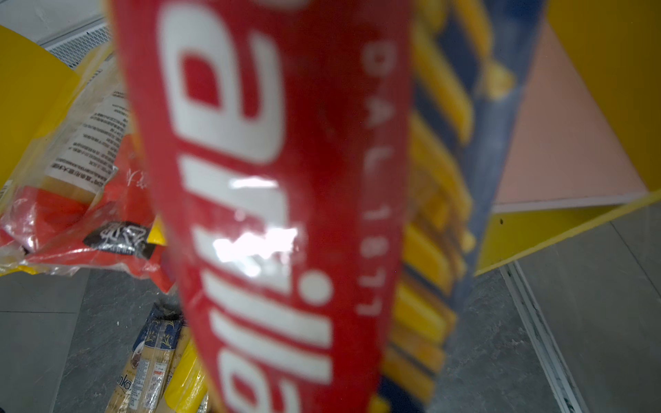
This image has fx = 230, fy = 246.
Judging by eye, the spot at pixel [55, 368] is 63.9 cm from the camera.
Seen from the camera, of the spot at pixel [154, 398] and the spot at pixel [545, 98] the further one is the spot at pixel [154, 398].
Depth comparison of the spot at pixel [555, 334] and the spot at pixel [48, 351]: the farther is the spot at pixel [48, 351].
Looking through the camera, the spot at pixel [562, 223] is about 17.3 cm away.
